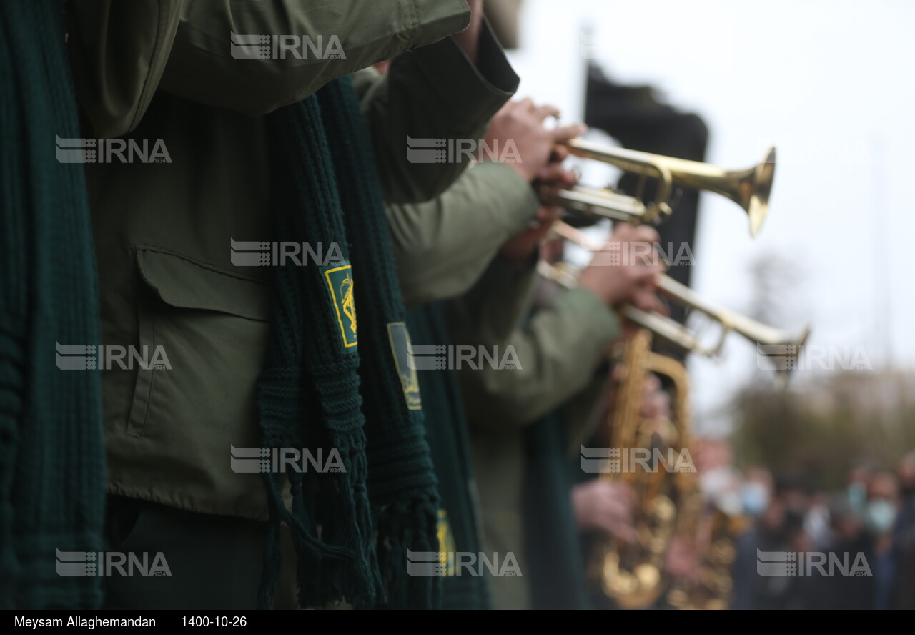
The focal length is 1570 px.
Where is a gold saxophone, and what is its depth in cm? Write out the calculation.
Position in the image: (652, 488)
Endpoints: (635, 606), (649, 332)
Apparent span = √((649 - 635)² + (606 - 332)²) = 274 px
Real span ≈ 63.4 cm
Depth = focal length · real span / apparent span = 1570 · 63.4 / 274 = 363.3 cm
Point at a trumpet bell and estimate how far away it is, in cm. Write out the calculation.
Position in the image: (680, 176)
Endpoints: (569, 152), (770, 190)
Apparent span = √((770 - 569)² + (190 - 152)²) = 205 px
Real span ≈ 30.5 cm
Depth = focal length · real span / apparent span = 1570 · 30.5 / 205 = 233.6 cm
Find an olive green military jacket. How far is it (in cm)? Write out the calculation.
Position in the image: (523, 402)
Endpoints: (493, 605), (562, 292)
Apparent span = √((562 - 493)² + (605 - 292)²) = 321 px
Real span ≈ 52.6 cm
Depth = focal length · real span / apparent span = 1570 · 52.6 / 321 = 257.3 cm
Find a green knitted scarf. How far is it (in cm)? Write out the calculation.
Position in the image: (342, 374)
Endpoints: (320, 92), (360, 605)
Apparent span = √((360 - 320)² + (605 - 92)²) = 515 px
Real span ≈ 56.4 cm
Depth = focal length · real span / apparent span = 1570 · 56.4 / 515 = 171.9 cm
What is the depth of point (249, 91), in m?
1.64
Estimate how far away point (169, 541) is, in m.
1.66
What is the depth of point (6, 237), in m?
1.44
